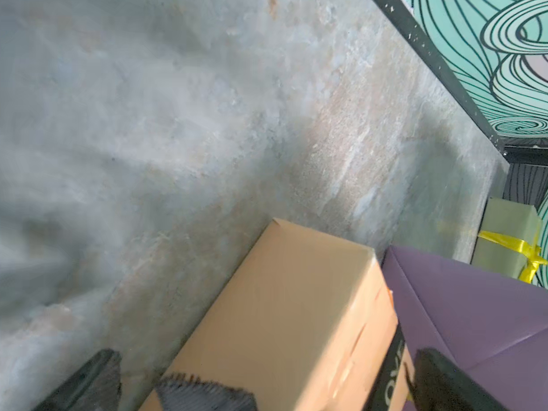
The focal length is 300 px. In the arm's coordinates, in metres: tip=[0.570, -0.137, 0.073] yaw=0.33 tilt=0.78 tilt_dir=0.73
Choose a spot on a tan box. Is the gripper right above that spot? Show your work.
Tan box: at (291, 336)
Spot straight below the gripper: (185, 292)
Offset right in the image ~ 0.017 m
Offset up in the image ~ -0.003 m
Image right, in the arm's axes = (cos(yaw), sin(yaw)) = (cos(0.33), sin(0.33)) = (0.946, 0.324)
Image up, in the arm's axes = (-sin(yaw), cos(yaw)) = (-0.324, 0.946)
Move = offset right * image right + offset up * image up = 0.017 * (0.946, 0.324) + (-0.003) * (-0.324, 0.946) = (0.017, 0.003) m
Goal = tip + move = (0.570, -0.137) + (0.017, 0.003) = (0.587, -0.134) m
Distance to move = sqrt(0.017**2 + 0.003**2) = 0.017 m
Lined up (within 0.02 m)? 0.017 < 0.02, so yes
